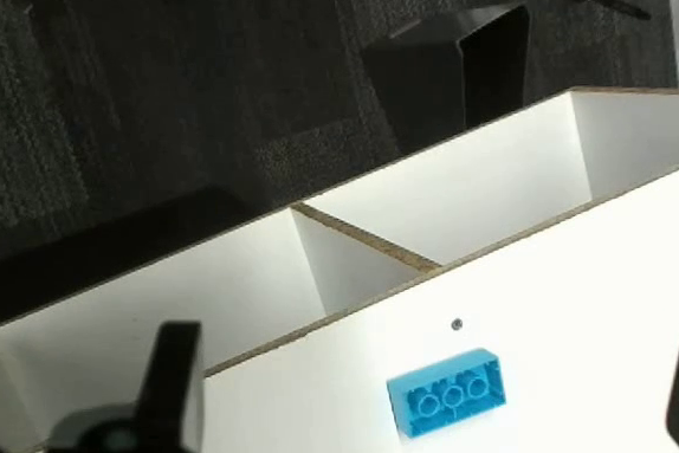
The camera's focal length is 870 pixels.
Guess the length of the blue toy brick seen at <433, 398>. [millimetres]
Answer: Roughly 71mm
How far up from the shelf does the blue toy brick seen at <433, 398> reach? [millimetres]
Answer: Roughly 19mm
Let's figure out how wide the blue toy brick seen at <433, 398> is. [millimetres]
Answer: Roughly 37mm
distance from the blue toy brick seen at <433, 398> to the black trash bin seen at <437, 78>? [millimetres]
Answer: Roughly 683mm
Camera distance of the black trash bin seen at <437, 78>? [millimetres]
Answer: Roughly 1089mm
